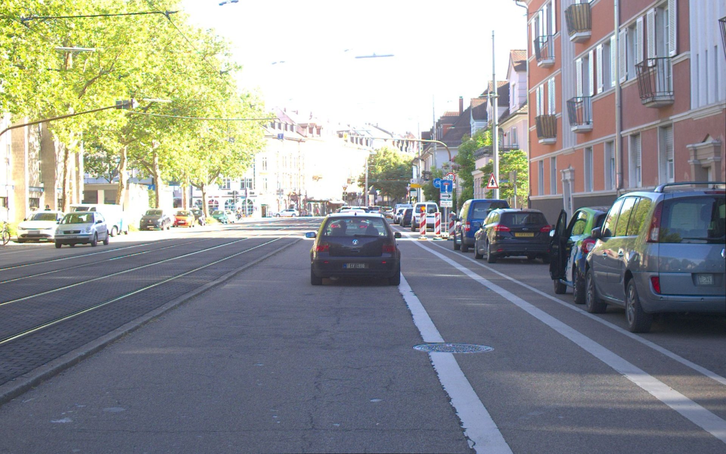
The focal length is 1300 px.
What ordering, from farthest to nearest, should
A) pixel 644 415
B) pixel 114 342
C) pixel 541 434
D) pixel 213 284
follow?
pixel 213 284
pixel 114 342
pixel 644 415
pixel 541 434

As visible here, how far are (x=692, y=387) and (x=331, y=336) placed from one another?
16.3 ft

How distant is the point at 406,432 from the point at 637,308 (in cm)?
761

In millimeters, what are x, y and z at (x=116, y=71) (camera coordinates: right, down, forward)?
(-12598, -7713, 66854)

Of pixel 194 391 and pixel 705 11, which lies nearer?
pixel 194 391

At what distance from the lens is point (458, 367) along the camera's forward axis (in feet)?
40.2

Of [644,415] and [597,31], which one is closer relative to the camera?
[644,415]

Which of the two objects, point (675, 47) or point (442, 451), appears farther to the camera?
point (675, 47)

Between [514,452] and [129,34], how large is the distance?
6011 cm

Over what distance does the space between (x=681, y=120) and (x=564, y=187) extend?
68.2ft

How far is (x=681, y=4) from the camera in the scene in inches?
1258

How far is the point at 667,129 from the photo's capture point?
34183mm

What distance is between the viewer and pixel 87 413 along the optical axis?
9.40 metres

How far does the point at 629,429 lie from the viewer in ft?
29.8

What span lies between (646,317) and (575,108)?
3453 cm

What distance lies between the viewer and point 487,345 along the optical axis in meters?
14.2

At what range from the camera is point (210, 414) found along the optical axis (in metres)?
9.45

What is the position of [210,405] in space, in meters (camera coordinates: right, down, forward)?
(-1.14, 1.38, 9.84)

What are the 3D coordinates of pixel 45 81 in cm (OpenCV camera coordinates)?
(-1401, -623, 5753)

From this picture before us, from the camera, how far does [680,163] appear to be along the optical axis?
33.6 meters

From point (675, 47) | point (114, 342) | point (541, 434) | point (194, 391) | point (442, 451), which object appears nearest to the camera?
point (442, 451)

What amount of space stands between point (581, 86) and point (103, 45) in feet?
76.2

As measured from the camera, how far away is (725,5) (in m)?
28.4
